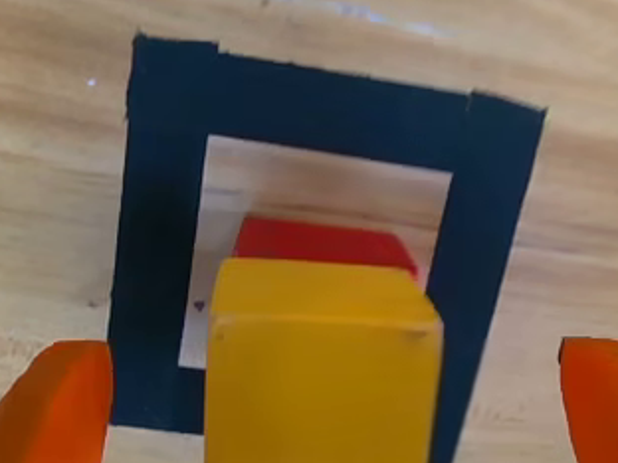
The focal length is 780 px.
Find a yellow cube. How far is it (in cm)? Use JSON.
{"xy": [321, 361], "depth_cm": 12.8}
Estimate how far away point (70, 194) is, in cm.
19.7
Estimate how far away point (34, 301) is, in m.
0.21
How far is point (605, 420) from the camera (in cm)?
12.8
